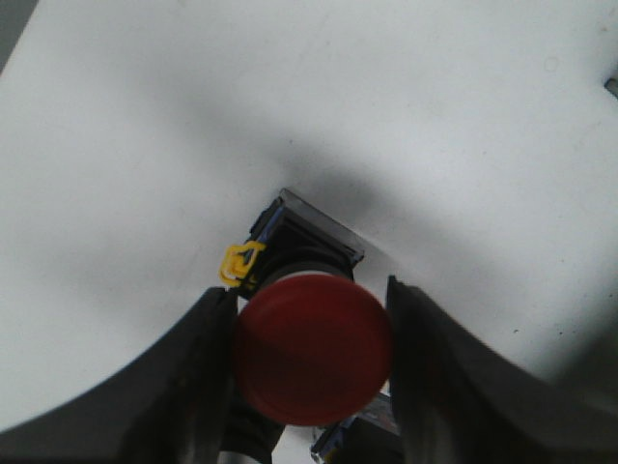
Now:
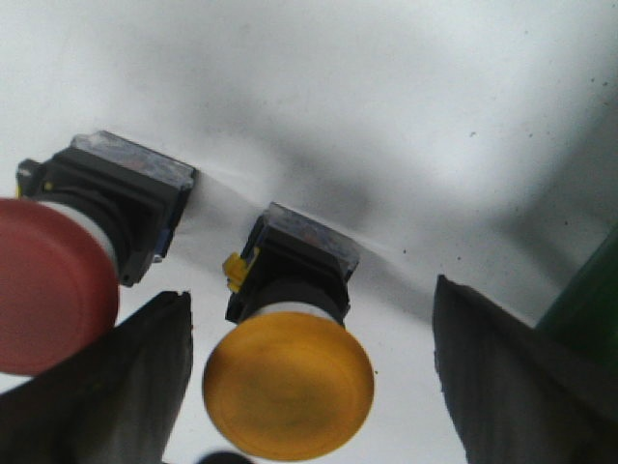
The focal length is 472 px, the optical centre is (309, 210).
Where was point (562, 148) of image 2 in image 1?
[585, 344]
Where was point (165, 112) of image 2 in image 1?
hidden
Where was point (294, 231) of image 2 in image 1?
[375, 418]
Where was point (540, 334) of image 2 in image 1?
on the gripper
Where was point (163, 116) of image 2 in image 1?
hidden
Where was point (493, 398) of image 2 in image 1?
on the gripper
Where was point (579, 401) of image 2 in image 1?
on the gripper
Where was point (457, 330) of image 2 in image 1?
on the gripper
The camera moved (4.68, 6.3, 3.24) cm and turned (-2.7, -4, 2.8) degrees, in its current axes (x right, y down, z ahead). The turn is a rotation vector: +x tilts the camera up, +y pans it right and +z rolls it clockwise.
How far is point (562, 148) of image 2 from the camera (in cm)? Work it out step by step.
Same point in image 1: (585, 344)
Lens distortion: small
Without the rotation = (585, 344) rotated by (2.7, 4, -2.8) degrees = (634, 311)
Parallax in y = 311 - 148 = 163 px
Pixels from centre = 311 - 210 = 101 px
Depth = (focal length * move down - pixels from centre * move ahead) / parallax = (472 * 6.3 - 101 * 3.24) / 163 = (2973.6 - 327.24) / 163 = 2646.36 / 163 = 16.2 cm
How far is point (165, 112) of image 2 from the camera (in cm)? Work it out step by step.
Same point in image 1: hidden, so can't triangulate
Depth by eye ≈ 15.9 cm
